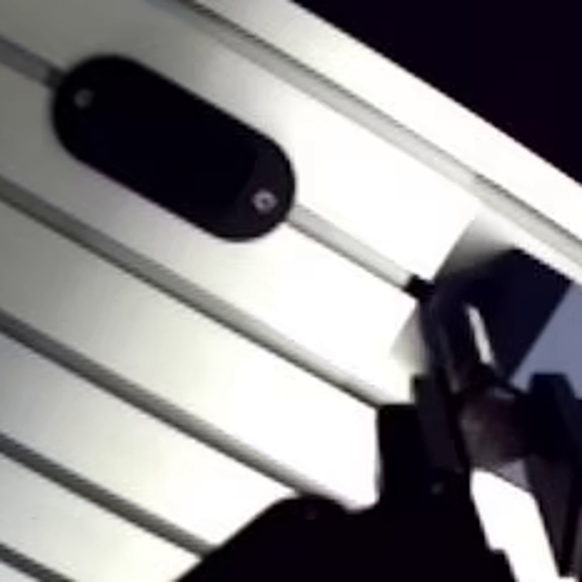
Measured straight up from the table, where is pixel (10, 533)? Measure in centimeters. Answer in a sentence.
Measured up from the table, pixel (10, 533) is at 0.0 cm.
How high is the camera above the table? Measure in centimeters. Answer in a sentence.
The lens's height over the table is 38.6 cm.
